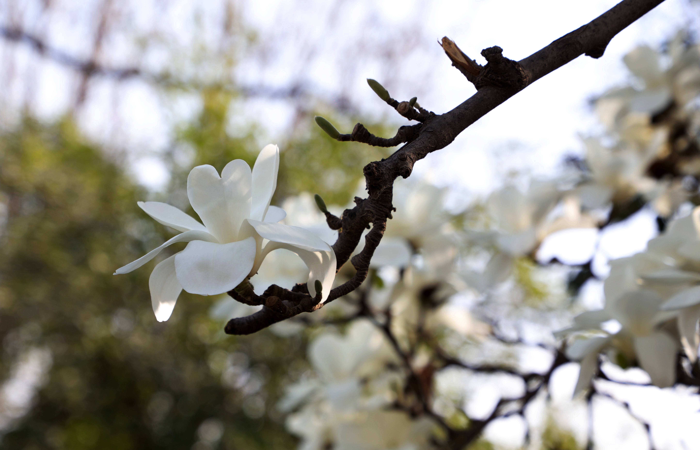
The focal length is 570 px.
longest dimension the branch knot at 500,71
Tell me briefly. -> The real-world length of the branch knot at 500,71 comes to approximately 32 millimetres.
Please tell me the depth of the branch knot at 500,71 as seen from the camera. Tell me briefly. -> The range from the camera to the branch knot at 500,71 is 347 millimetres.
